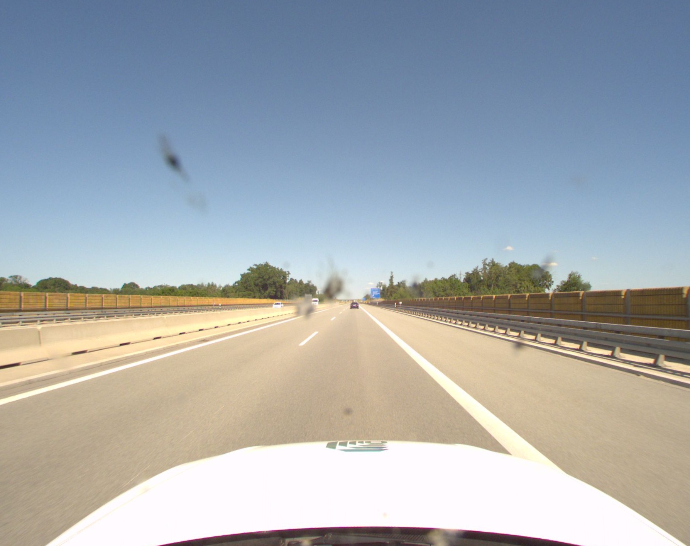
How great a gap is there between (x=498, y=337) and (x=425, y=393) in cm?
979

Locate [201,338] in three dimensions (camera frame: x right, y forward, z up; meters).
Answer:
(-5.85, 15.31, -2.67)

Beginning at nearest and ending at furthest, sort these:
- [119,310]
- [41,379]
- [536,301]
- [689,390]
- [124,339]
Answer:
1. [689,390]
2. [41,379]
3. [124,339]
4. [536,301]
5. [119,310]

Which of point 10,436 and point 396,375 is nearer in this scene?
point 10,436

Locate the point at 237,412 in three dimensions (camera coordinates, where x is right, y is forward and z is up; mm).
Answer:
(-1501, 5159, -1927)

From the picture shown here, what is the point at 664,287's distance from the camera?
9133 millimetres

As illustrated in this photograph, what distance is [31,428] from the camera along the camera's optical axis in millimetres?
4608

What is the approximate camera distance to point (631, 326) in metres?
8.65

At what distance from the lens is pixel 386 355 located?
34.1 ft

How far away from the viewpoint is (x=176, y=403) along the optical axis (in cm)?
567

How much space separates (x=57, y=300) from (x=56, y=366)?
24.9m

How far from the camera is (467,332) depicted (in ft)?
56.9

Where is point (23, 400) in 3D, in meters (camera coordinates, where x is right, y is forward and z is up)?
(-5.11, 5.95, -2.01)

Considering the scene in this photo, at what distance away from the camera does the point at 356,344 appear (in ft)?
43.4

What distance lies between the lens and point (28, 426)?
15.4 ft

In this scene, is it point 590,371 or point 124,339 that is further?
point 124,339

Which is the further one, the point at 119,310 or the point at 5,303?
the point at 119,310

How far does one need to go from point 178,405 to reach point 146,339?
29.5 feet

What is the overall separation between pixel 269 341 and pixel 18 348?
751 centimetres

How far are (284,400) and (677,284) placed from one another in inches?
372

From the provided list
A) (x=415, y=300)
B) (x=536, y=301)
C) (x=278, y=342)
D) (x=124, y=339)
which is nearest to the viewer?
(x=124, y=339)

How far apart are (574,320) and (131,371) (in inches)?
470

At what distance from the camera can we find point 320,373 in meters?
7.86
